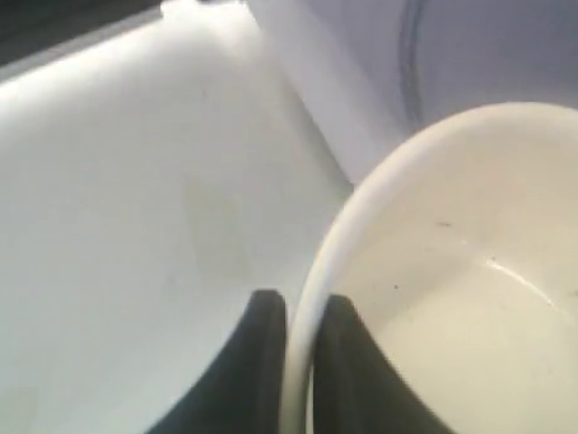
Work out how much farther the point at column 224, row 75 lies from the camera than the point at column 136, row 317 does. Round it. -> approx. 6 cm
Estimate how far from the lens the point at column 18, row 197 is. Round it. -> approx. 25 cm
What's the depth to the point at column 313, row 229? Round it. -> approx. 29 cm
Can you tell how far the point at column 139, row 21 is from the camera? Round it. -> approx. 30 cm
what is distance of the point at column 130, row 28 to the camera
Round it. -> approx. 30 cm
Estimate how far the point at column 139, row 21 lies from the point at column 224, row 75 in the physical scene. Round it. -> approx. 5 cm
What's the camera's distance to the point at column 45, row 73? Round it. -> approx. 27 cm
